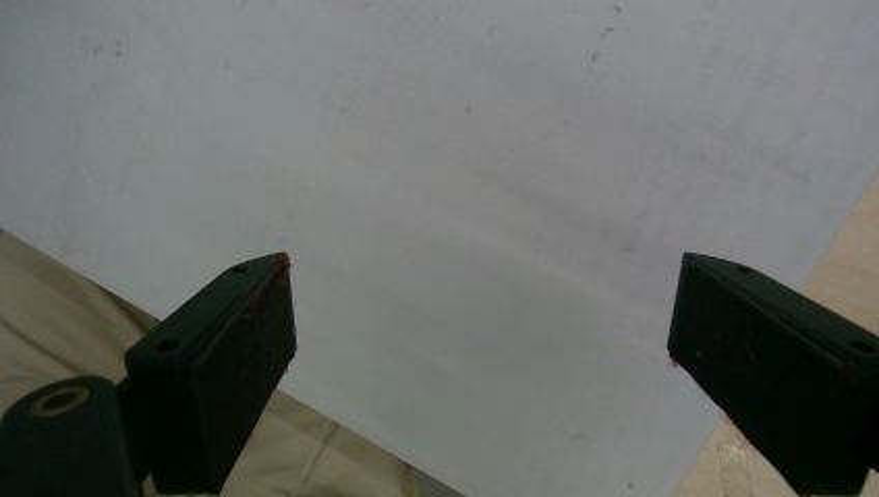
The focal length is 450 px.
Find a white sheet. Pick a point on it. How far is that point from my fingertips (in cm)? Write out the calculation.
Where the fingertips would meet: pixel (474, 274), depth ≈ 11.2 cm
White sheet: pixel (467, 156), depth ≈ 20.7 cm
Ahead = object depth - fingertip depth = 20.7 - 11.2 = 9.5 cm
Right of the fingertips ≈ 0.4 cm
Down from the fingertips ≈ -4.9 cm
Distance = √(ahead² + right² + down²) = √(9.5² + 0.4² + (-4.9)²) = 10.7 cm
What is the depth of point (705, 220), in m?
0.19
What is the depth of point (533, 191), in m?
0.20
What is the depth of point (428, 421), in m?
0.23
